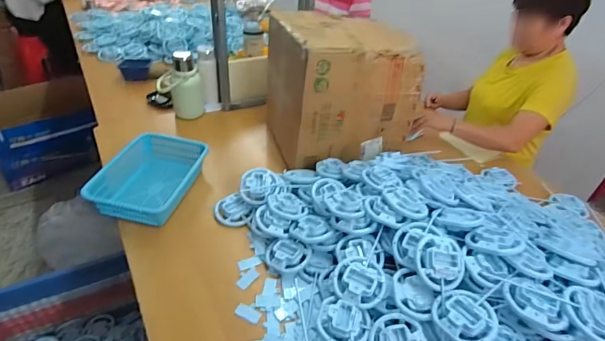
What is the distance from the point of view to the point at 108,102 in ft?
4.63

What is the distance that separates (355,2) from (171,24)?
1105mm

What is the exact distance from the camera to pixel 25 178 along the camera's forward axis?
6.902ft

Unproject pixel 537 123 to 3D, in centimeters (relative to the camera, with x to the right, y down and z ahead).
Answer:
(81.2, -16.3, 125.8)

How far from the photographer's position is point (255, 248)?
88.0 centimetres

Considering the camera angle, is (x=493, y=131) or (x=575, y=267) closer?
(x=575, y=267)

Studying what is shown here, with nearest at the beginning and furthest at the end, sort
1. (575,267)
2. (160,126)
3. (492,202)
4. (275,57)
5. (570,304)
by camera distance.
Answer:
(570,304), (575,267), (492,202), (275,57), (160,126)

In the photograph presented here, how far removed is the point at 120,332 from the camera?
1216 millimetres

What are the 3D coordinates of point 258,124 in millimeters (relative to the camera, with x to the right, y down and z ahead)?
(-164, -173, 1372)

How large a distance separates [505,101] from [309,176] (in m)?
0.86

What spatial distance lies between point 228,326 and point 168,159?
59.3 centimetres

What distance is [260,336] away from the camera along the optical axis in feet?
2.34

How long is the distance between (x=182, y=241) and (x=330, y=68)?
56.3 centimetres

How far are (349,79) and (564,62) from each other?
0.87 meters

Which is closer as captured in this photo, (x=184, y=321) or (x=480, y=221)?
(x=184, y=321)

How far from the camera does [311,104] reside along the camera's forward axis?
960 millimetres

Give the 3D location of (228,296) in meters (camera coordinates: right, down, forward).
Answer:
(-0.158, 0.266, 0.771)

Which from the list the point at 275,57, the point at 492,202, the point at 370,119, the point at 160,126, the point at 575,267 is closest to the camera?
the point at 575,267

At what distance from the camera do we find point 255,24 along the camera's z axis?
2298mm

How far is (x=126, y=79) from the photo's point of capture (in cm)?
154.4

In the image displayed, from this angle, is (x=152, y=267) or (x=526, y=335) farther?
(x=152, y=267)

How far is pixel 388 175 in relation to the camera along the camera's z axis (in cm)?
92.3

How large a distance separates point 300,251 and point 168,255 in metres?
0.30
